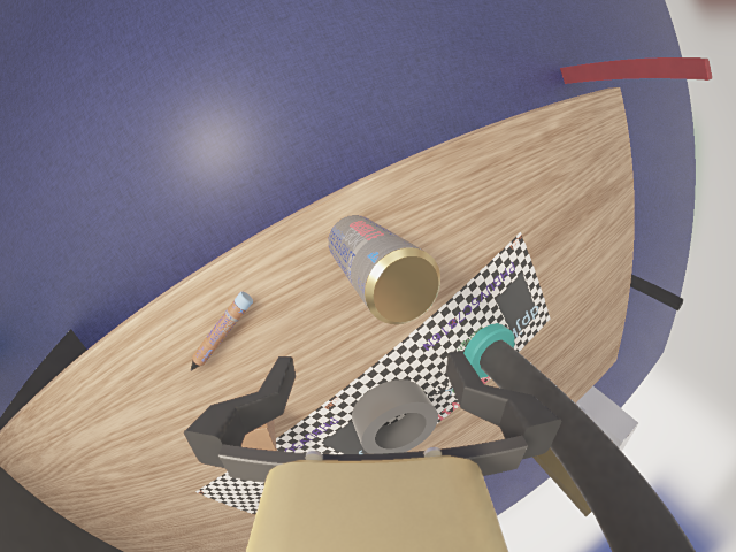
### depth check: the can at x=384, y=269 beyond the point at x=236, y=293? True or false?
false

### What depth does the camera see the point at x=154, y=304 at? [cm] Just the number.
26.1

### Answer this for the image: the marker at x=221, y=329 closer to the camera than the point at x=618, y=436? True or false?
true

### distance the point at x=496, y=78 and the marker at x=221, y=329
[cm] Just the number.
123.8

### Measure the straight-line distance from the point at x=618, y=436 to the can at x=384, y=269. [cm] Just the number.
189.7

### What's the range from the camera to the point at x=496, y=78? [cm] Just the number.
92.0

